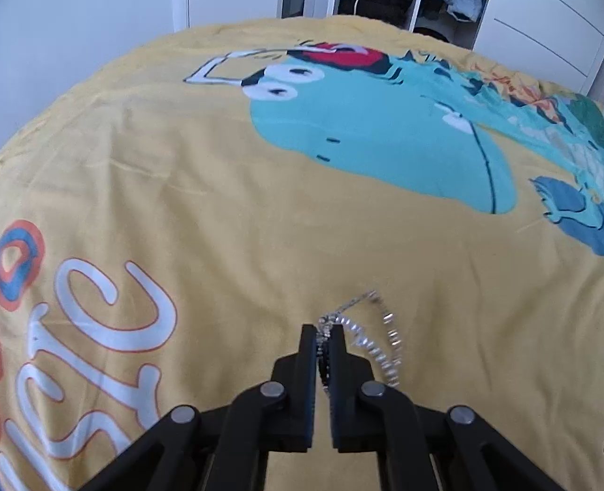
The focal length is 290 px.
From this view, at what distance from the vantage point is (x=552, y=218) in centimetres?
23.1

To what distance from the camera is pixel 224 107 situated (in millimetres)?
296

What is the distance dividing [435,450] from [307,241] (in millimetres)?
151

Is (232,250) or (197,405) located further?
(232,250)

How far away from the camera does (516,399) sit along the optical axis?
5.09 inches

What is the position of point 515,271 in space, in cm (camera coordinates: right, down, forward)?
(17.1, 1.9, 18.5)

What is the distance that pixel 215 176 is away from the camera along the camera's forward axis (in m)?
0.226

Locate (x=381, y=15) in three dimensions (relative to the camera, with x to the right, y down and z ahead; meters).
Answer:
(0.344, -1.079, 0.994)

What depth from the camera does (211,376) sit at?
0.140m

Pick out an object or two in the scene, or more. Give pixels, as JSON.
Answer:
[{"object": "silver chain bracelet", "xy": [376, 340]}]

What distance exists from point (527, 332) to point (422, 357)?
3.65 inches

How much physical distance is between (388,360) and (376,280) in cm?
5.2

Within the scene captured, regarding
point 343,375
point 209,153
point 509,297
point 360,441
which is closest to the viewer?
point 360,441

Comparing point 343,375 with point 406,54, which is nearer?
point 343,375

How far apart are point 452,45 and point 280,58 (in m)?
0.666

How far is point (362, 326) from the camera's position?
162 mm

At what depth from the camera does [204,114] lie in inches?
11.23

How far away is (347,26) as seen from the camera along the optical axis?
25.02 inches
